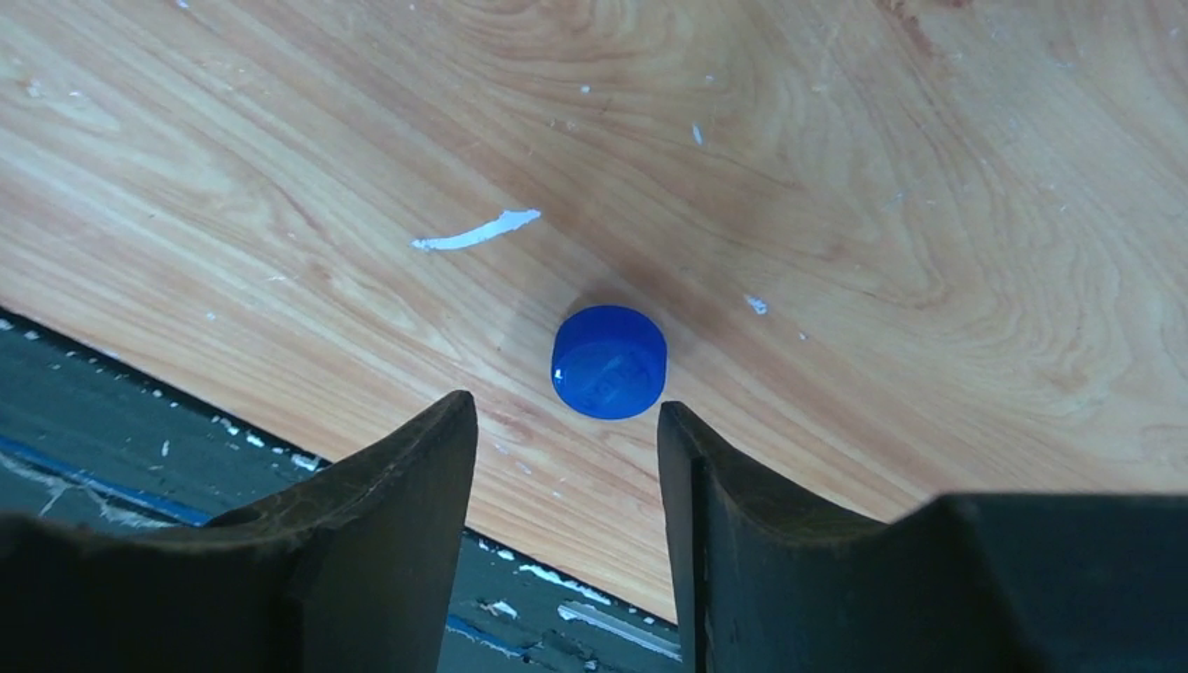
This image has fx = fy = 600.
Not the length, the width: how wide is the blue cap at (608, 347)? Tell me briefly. 1.1 inches or so.
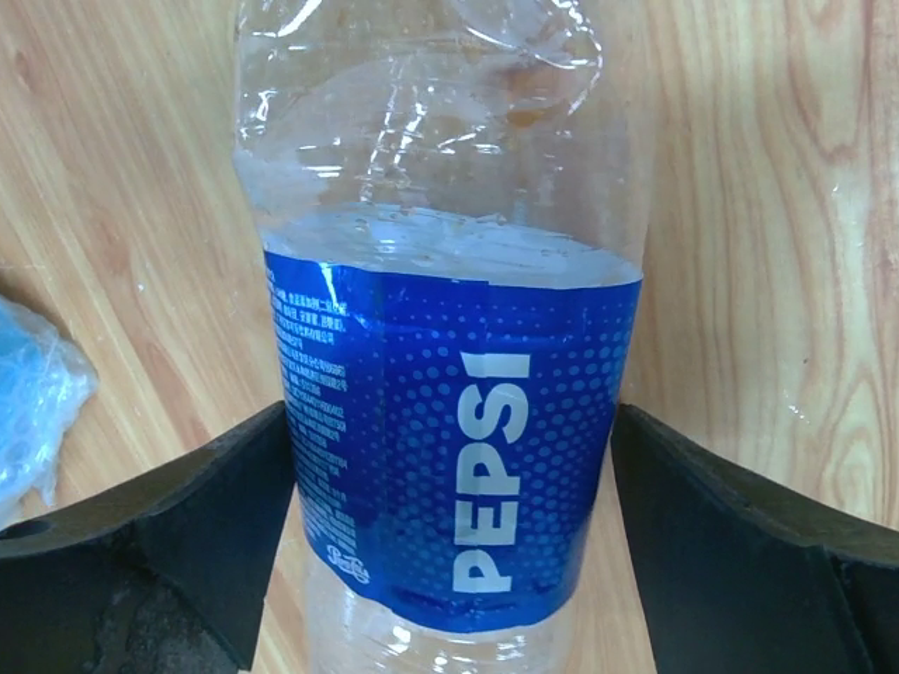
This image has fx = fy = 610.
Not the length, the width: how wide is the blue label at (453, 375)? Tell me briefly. 2.4 inches or so.
